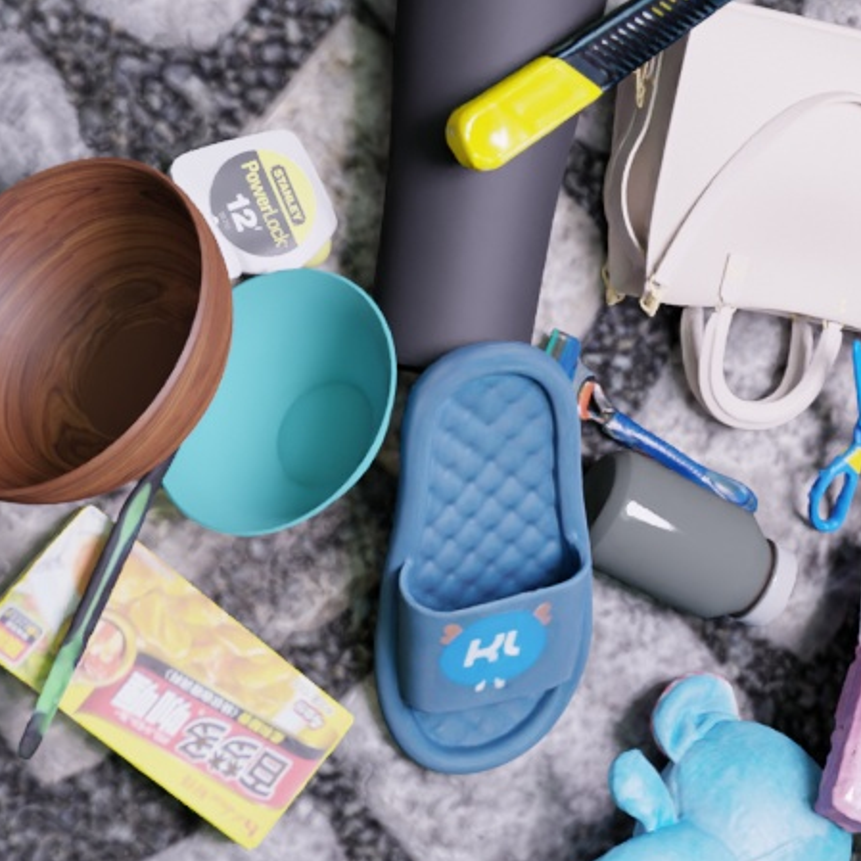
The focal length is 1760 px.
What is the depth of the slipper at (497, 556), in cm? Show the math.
Edge pixels: (500, 341), (478, 772)
Physical span across the view ≈ 19.3 cm
Span in the image = √((500 - 478)² + (772 - 341)²) = 432 px
Depth = focal length · physical span / span in the image = 1760 · 19.3 / 432 = 78.6 cm
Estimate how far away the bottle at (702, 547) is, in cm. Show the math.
Edge pixels: (583, 490), (791, 594)
Physical span across the view ≈ 11.3 cm
Span in the image = √((791 - 583)² + (594 - 490)²) = 233 px
Depth = focal length · physical span / span in the image = 1760 · 11.3 / 233 = 85.4 cm
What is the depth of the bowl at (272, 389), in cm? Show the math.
Edge pixels: (333, 273), (236, 536)
Physical span across the view ≈ 12.3 cm
Span in the image = √((333 - 236)² + (536 - 273)²) = 280 px
Depth = focal length · physical span / span in the image = 1760 · 12.3 / 280 = 77.3 cm
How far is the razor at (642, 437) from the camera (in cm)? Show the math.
Edge pixels: (547, 335), (754, 513)
Physical span across the view ≈ 13.6 cm
Span in the image = √((754 - 547)² + (513 - 335)²) = 273 px
Depth = focal length · physical span / span in the image = 1760 · 13.6 / 273 = 87.7 cm
